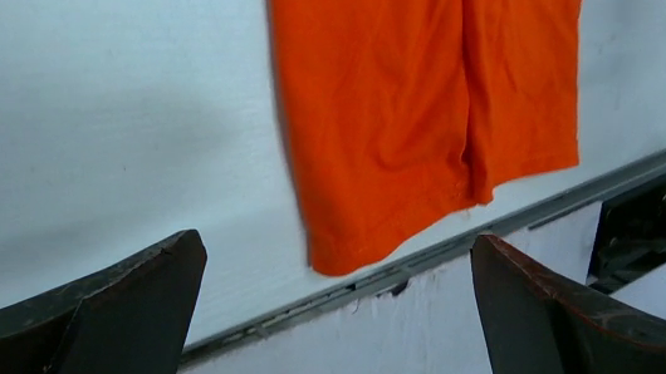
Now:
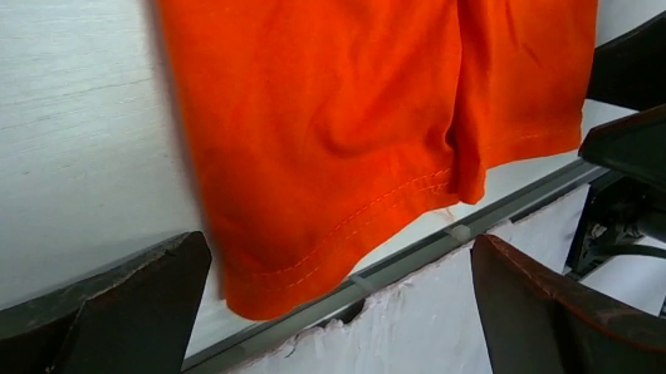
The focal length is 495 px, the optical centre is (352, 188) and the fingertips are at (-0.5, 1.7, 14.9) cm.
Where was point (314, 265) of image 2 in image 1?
[370, 242]
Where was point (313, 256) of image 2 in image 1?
[369, 236]
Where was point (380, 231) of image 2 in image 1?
[416, 223]
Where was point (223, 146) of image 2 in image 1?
[313, 162]
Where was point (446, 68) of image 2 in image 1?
[459, 111]
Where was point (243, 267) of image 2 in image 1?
[323, 240]
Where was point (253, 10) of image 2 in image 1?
[331, 79]
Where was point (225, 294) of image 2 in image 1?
[311, 260]
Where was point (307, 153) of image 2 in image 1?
[365, 168]
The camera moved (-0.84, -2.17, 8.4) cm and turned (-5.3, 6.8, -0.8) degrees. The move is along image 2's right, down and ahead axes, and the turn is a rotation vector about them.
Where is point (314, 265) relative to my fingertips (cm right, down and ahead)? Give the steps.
Same point in image 1: (370, 242)
Lens distortion: small
Corrected for the turn = (370, 242) rotated by (5.3, -6.8, 0.8) degrees = (311, 196)
Parallax in y = 196 - 265 = -69 px
Pixels from centre = 196 - 188 = 8 px
Depth = (focal length * move down - pixels from centre * move ahead) / parallax = (495 * (-2.17) - 8 * 8.4) / (-69) = (-1074.15 - 67.2) / (-69) = -1141.35 / (-69) = 16.5 cm
Right of the camera = (x - centre x) * depth / focal length = (314 - 352) * 16.5 / 495 = -1.3 cm
Down from the camera = (y - centre y) * depth / focal length = (265 - 188) * 16.5 / 495 = 2.6 cm
From the fingertips = (right, down, depth) - fingertips = (-1.3, 2.6, 16.5) - (-0.5, 1.7, 14.9) = (-0.8, 0.9, 1.6) cm
If I closed now, would that point be between the fingertips? maybe
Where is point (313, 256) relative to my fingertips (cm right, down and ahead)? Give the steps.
Same point in image 1: (369, 236)
Lens distortion: small
Corrected for the turn = (369, 236) rotated by (5.3, -6.8, 0.8) degrees = (310, 190)
Parallax in y = 190 - 256 = -66 px
Pixels from centre = 190 - 188 = 2 px
Depth = (focal length * move down - pixels from centre * move ahead) / parallax = (495 * (-2.17) - 2 * 8.4) / (-66) = (-1074.15 - 16.8) / (-66) = -1090.95 / (-66) = 16.5 cm
Right of the camera = (x - centre x) * depth / focal length = (313 - 352) * 16.5 / 495 = -1.3 cm
Down from the camera = (y - centre y) * depth / focal length = (256 - 188) * 16.5 / 495 = 2.3 cm
From the fingertips = (right, down, depth) - fingertips = (-1.3, 2.3, 16.5) - (-0.5, 1.7, 14.9) = (-0.8, 0.6, 1.6) cm
If I closed now, would that point be between the fingertips? maybe
